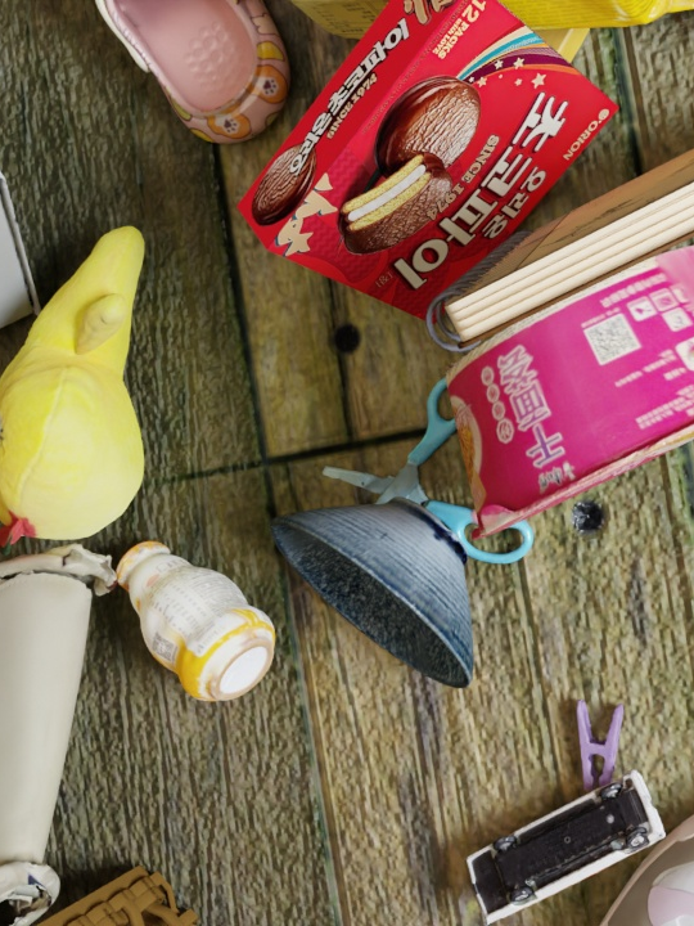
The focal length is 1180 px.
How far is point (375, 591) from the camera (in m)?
0.609
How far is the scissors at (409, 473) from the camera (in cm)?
67.2
